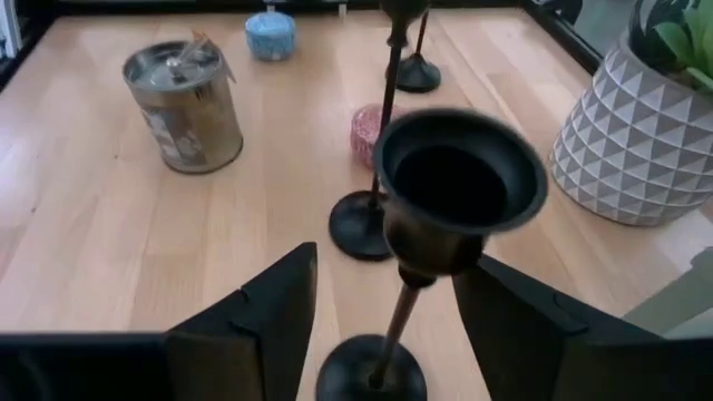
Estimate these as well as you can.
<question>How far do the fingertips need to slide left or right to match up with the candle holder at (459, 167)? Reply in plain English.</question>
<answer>In the left-right direction, the candle holder at (459, 167) is displaced from the claw by 12mm to the right.</answer>
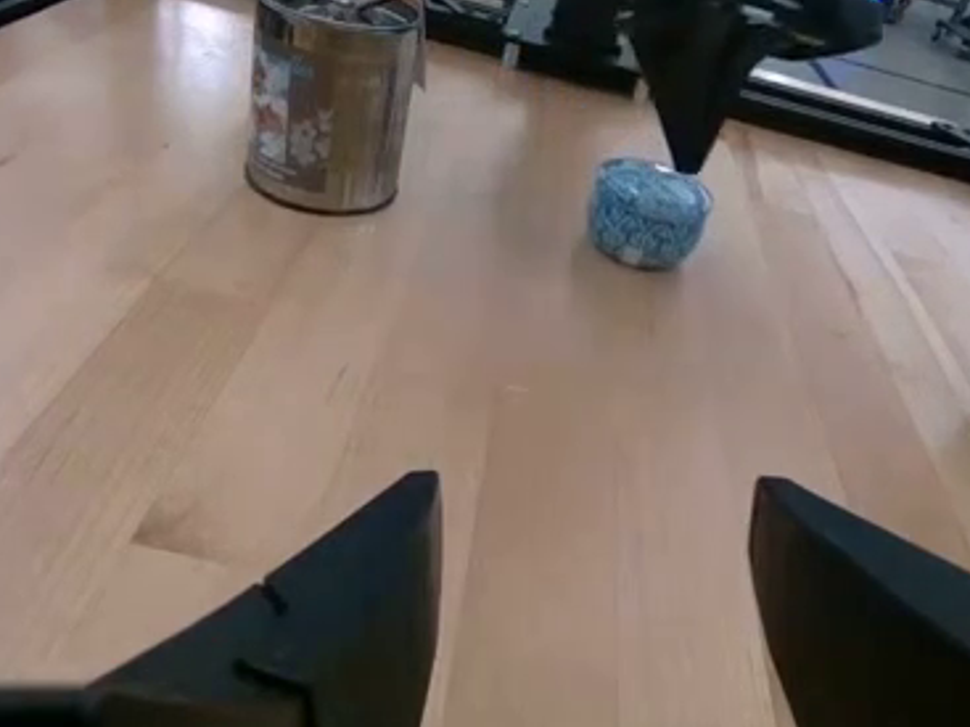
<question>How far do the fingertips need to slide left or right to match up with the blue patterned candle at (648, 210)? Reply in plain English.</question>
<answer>In the left-right direction, the blue patterned candle at (648, 210) is displaced from the claw by 51mm to the right.</answer>
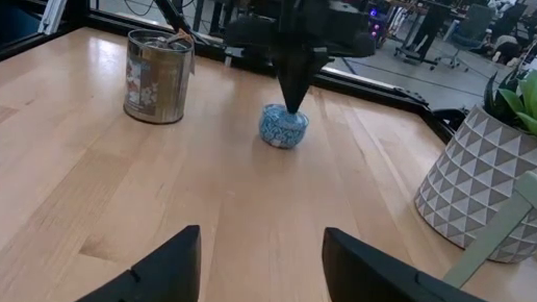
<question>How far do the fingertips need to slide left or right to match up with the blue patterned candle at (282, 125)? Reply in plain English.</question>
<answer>In the left-right direction, the blue patterned candle at (282, 125) is displaced from the claw by 51mm to the right.</answer>
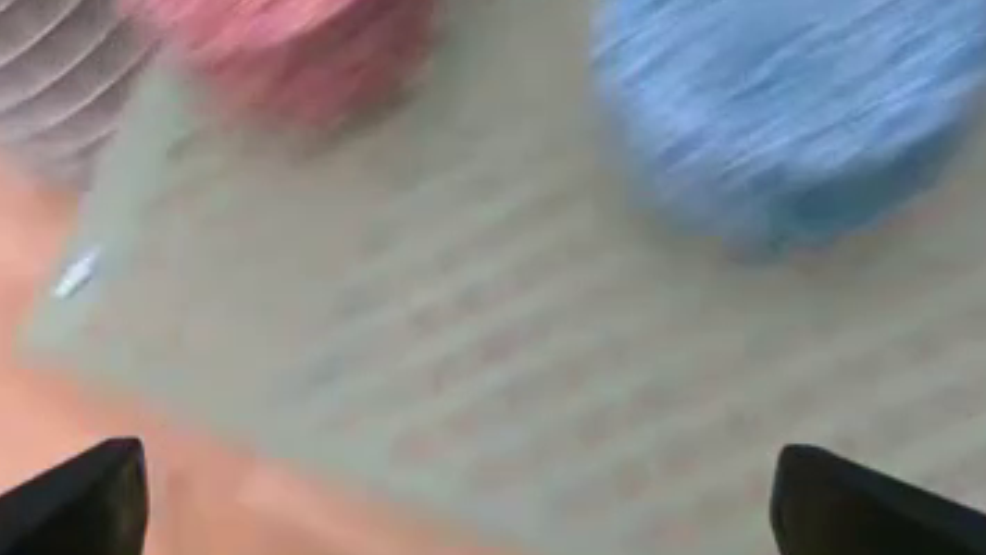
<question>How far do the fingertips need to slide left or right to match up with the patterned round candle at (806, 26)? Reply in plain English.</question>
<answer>In the left-right direction, the patterned round candle at (806, 26) is displaced from the claw by 57mm to the right.</answer>
